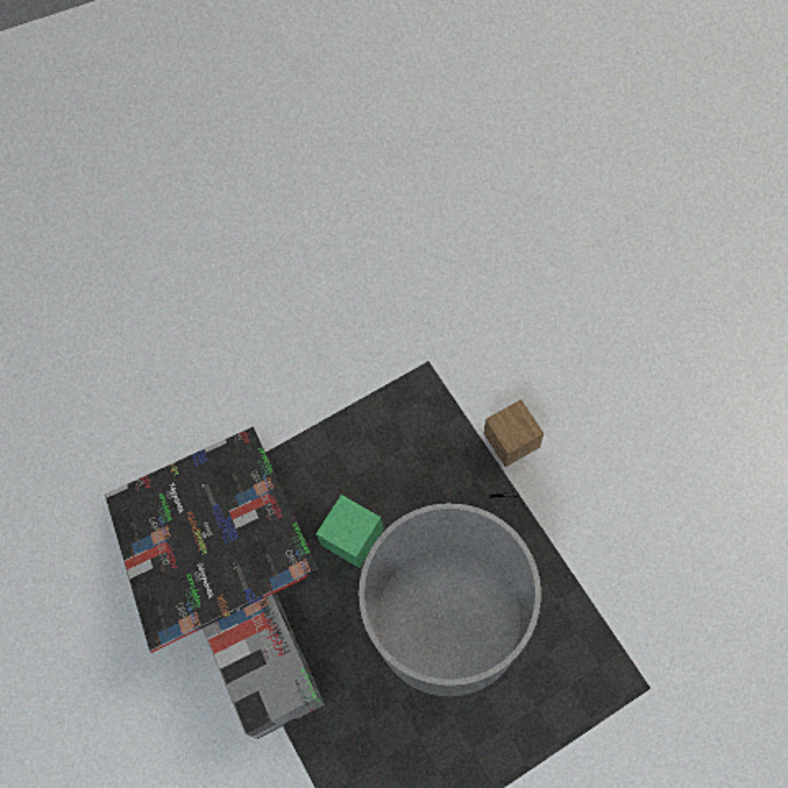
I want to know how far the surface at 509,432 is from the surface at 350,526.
roughly 16.5 cm
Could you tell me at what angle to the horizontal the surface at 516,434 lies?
roughly 0 deg
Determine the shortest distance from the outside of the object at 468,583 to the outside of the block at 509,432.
roughly 8.2 cm
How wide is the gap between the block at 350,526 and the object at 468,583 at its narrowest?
roughly 2.4 cm
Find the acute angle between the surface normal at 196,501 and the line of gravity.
roughly 20 deg
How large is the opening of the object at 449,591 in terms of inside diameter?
roughly 13.0 cm
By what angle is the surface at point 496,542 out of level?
roughly 88 deg
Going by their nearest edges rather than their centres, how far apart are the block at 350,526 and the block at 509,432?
roughly 12.6 cm
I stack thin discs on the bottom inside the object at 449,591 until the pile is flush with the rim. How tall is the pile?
roughly 10.7 cm
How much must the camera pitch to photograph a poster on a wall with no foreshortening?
roughly 67 deg
